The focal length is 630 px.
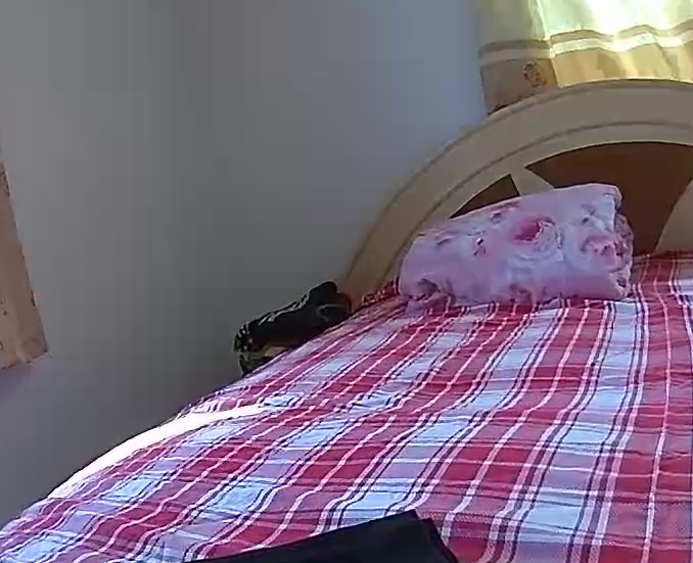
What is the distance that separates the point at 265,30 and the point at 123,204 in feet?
2.62

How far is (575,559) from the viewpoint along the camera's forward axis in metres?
0.39

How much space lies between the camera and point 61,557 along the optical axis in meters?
0.53

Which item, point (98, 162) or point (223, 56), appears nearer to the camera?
point (98, 162)

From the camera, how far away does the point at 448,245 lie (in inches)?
57.99

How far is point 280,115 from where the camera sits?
2.15 meters

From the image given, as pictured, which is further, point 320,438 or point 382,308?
point 382,308

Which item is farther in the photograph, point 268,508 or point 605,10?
point 605,10

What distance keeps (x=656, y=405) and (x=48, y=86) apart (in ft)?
6.01

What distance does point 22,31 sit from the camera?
65.31 inches

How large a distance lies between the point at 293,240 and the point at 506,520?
1785 mm

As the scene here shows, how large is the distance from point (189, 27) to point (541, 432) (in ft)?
7.07

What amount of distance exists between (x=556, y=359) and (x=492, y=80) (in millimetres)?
1174

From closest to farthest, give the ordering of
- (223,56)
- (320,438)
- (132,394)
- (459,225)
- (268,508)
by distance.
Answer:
(268,508) < (320,438) < (459,225) < (132,394) < (223,56)

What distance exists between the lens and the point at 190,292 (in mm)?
2134

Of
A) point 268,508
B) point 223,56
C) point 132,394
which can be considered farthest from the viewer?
point 223,56

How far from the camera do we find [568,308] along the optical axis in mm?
1220

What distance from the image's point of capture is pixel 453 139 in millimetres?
1910

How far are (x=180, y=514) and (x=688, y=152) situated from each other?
1.61 m

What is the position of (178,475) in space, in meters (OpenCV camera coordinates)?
(-0.201, 0.224, 0.700)

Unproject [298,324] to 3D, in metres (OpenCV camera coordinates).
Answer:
(-0.140, 0.126, 1.855)

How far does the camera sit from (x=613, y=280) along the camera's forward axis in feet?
4.06

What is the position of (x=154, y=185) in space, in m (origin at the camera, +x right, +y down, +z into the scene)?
(-0.643, -0.349, 2.069)
